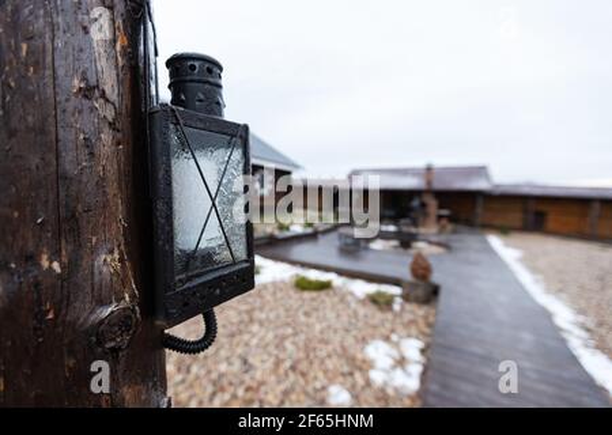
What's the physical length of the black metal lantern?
35.8 centimeters

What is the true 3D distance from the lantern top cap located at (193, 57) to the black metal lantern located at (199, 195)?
16.7 centimeters

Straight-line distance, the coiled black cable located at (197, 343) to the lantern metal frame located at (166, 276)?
14.4 centimeters

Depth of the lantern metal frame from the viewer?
34.2 centimeters

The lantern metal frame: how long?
22.1 centimeters

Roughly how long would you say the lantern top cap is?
6.2 centimeters

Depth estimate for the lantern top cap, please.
39.1 centimeters

